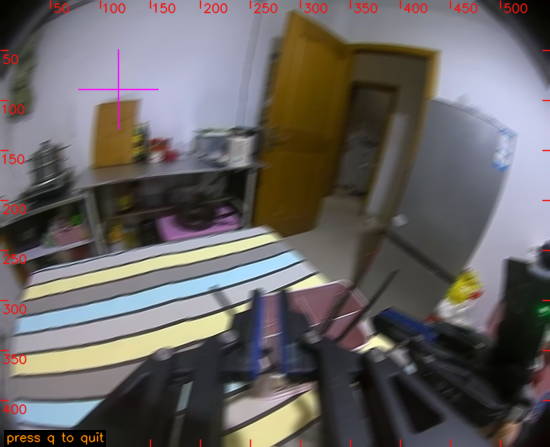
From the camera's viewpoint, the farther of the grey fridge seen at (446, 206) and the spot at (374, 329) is the grey fridge seen at (446, 206).
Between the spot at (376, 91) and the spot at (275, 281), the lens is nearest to the spot at (275, 281).
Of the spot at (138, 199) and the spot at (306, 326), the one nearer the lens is the spot at (306, 326).
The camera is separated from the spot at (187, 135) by 131.9 centimeters.
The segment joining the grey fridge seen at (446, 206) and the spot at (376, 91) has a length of 272.6 centimeters.
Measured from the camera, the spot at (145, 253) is 46.6 centimeters away.
